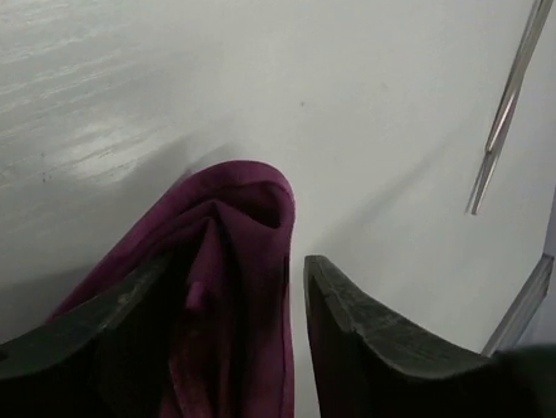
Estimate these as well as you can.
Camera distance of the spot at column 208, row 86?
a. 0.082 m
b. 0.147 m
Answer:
b.
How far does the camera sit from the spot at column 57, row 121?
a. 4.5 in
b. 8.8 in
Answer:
a.
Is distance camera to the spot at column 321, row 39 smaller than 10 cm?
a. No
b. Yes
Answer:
a.
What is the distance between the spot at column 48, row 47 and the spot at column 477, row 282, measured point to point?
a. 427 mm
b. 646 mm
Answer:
a.
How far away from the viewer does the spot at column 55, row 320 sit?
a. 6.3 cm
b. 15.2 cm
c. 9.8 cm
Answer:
c.
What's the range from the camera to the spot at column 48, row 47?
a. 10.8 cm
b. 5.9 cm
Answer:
a.
